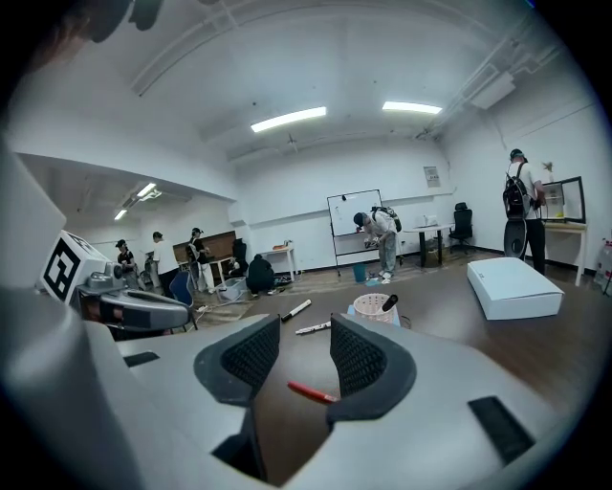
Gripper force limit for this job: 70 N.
Pick the farther one: point 323,170 or the spot located at 371,307. Use a full sentence. Answer: Of point 323,170 and the spot located at 371,307, the more distant from the viewpoint is point 323,170.
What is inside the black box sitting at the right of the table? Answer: The box is white, and it's closed.
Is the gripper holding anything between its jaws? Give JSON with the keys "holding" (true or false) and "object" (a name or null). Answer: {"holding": false, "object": null}
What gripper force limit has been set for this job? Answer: The gripper force limit is 70 N.
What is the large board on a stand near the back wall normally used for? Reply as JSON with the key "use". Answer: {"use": "writing and drawing with markers"}
